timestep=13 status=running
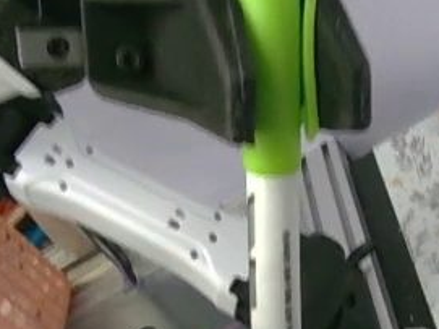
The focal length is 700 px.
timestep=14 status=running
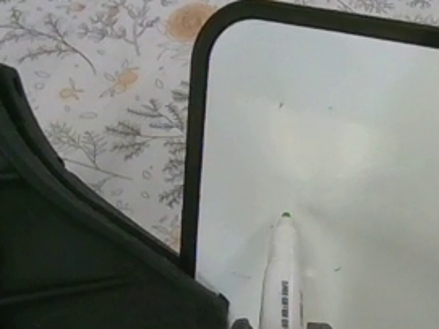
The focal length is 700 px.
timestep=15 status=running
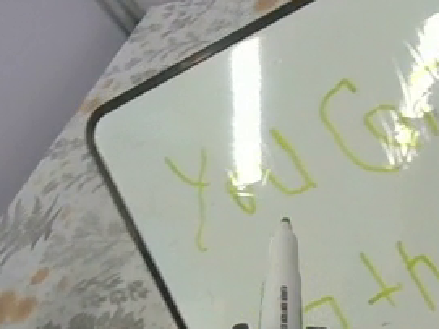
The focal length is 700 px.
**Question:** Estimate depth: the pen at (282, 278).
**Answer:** About 169mm.

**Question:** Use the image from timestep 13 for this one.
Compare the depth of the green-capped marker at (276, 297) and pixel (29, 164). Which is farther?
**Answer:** Pixel (29, 164).

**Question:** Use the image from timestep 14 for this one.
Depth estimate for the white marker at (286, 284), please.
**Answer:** About 164mm.

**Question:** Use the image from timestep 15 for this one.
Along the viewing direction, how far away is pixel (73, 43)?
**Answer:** About 990mm.

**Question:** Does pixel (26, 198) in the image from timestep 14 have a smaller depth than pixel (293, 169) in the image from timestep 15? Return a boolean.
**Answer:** True

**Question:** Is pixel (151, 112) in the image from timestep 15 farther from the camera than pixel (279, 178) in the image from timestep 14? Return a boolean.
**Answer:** True

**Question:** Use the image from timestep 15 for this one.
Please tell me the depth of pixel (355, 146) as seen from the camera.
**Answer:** About 370mm.

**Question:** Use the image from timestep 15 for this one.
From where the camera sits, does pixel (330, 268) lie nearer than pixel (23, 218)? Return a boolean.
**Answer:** True

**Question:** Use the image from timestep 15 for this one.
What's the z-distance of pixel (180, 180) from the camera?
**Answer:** About 408mm.

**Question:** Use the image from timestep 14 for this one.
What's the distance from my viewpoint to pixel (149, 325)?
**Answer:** About 238mm.

